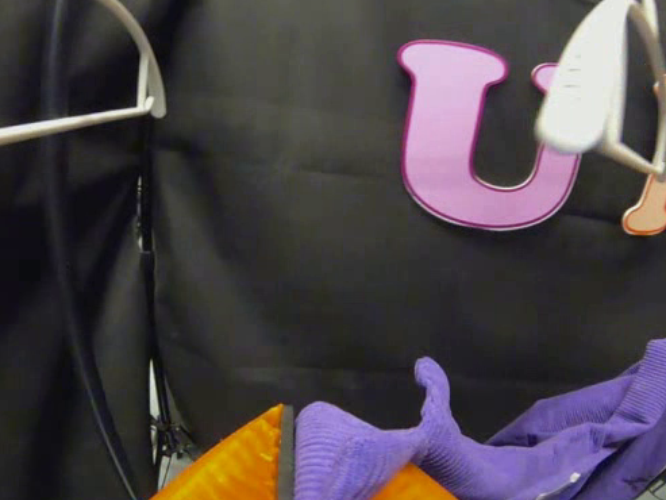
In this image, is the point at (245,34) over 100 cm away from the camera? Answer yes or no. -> no
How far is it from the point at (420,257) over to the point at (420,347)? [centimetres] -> 17.5
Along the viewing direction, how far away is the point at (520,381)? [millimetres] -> 694
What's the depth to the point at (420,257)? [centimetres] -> 61.7
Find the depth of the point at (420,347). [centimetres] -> 67.0
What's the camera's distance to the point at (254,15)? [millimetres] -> 483
